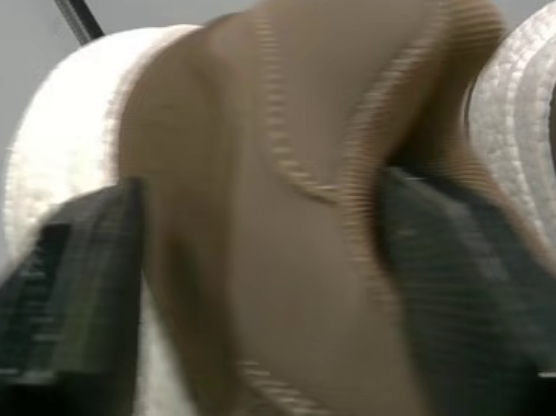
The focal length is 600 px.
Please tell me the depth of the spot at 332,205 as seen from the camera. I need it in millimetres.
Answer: 94
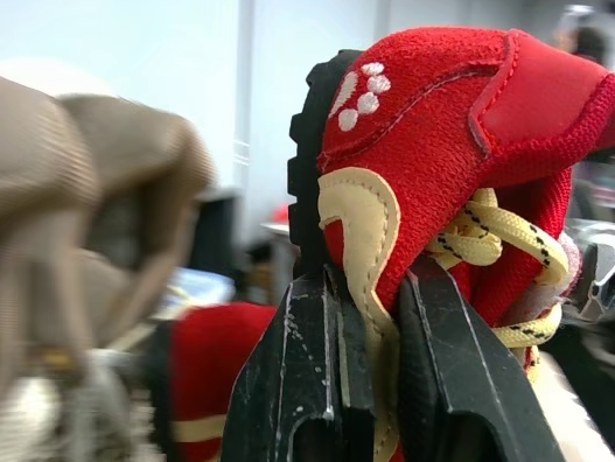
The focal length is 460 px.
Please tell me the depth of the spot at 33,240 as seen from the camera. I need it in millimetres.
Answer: 142
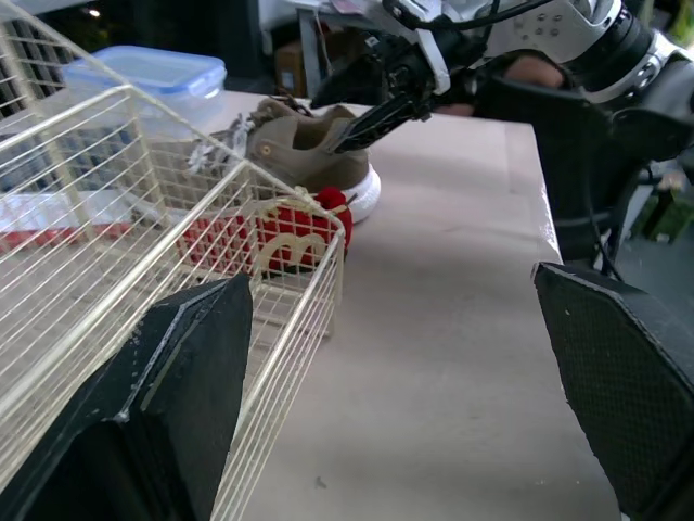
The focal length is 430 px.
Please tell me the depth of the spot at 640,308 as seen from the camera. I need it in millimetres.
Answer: 69
